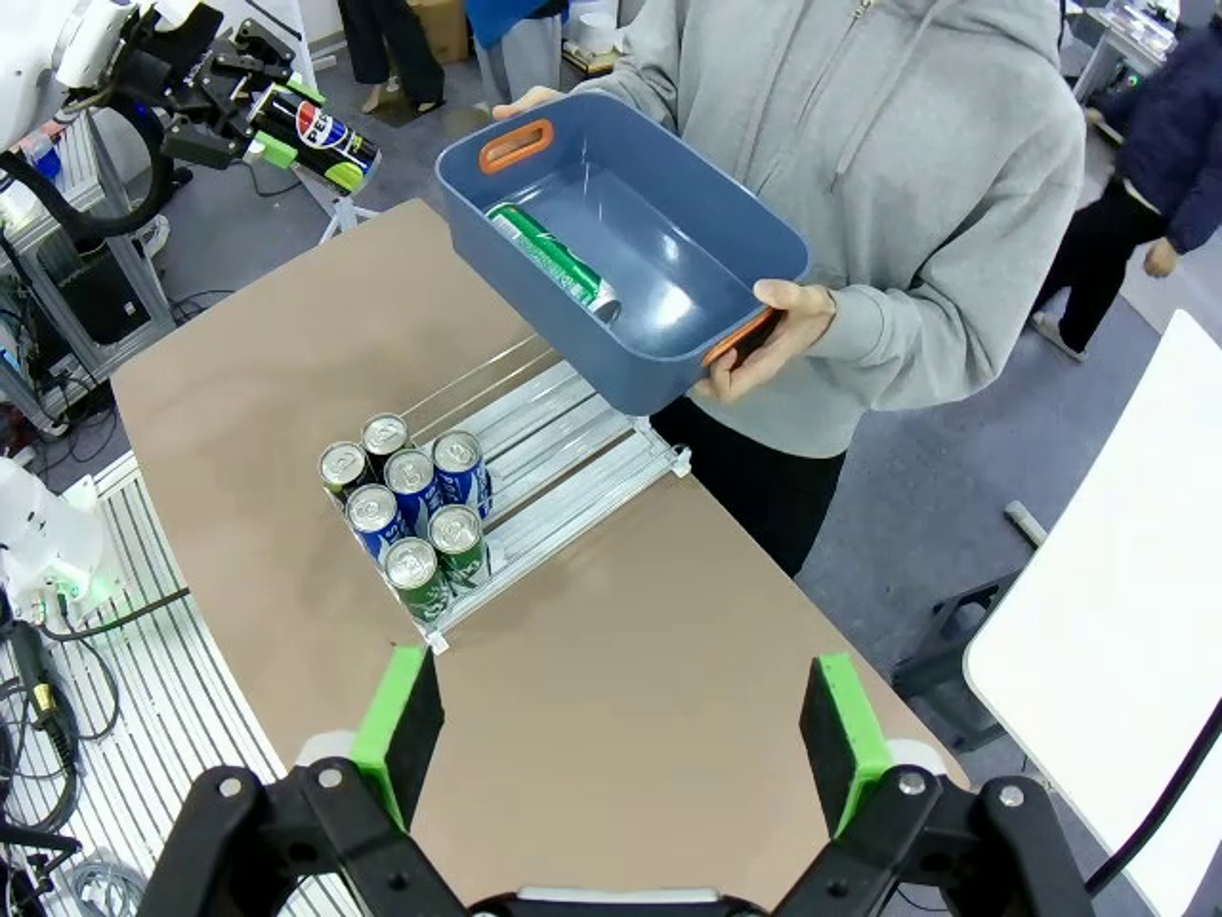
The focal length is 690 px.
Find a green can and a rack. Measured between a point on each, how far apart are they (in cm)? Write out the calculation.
Green can: at (413, 574), depth: about 62.1 cm
Rack: at (566, 459), depth: about 84.6 cm
Offset in the image plane: about 17.1 cm
Depth offset = 84.6 - 62.1 = 22.5 cm
Distance = sqrt(offset in the image plane^2 + depth offset^2) = sqrt(17.1^2 + 22.5^2) = 28.3 cm
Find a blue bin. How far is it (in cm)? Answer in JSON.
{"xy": [646, 211], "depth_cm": 63.1}
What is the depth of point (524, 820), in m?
0.650
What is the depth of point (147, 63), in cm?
34.3
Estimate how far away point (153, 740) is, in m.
0.756
